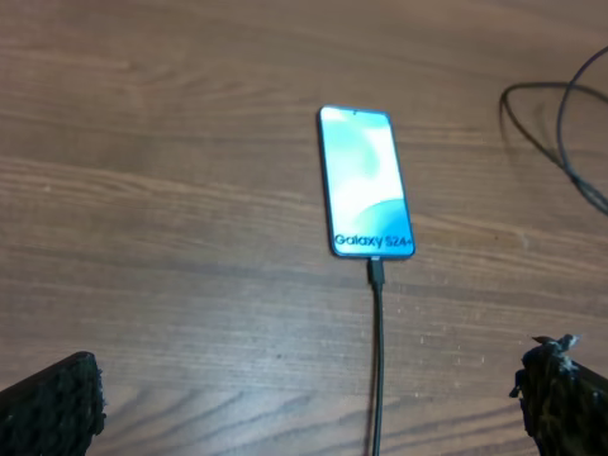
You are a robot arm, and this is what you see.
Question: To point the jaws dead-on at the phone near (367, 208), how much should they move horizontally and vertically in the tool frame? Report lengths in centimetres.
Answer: 6.0 cm to the right, 7.1 cm down

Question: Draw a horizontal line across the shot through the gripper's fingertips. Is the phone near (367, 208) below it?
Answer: no

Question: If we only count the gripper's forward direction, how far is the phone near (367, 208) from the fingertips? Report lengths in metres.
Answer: approximately 0.263 m

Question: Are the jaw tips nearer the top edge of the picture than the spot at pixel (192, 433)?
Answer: yes

